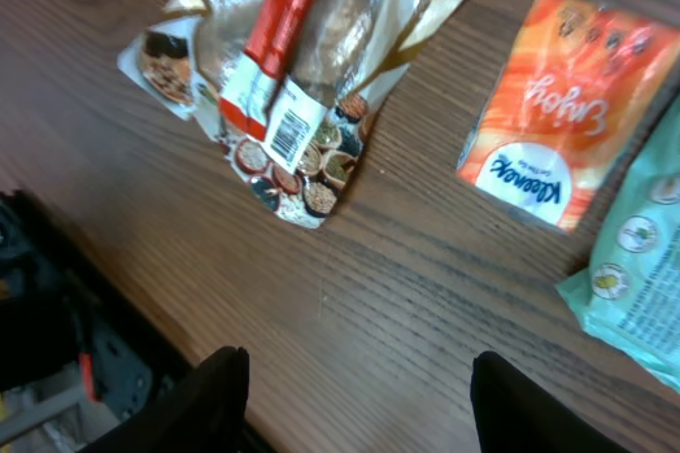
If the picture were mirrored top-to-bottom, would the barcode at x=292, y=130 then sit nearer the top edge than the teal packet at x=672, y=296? no
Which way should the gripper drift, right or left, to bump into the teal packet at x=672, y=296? right
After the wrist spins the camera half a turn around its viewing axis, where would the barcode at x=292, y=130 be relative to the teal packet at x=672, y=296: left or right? right
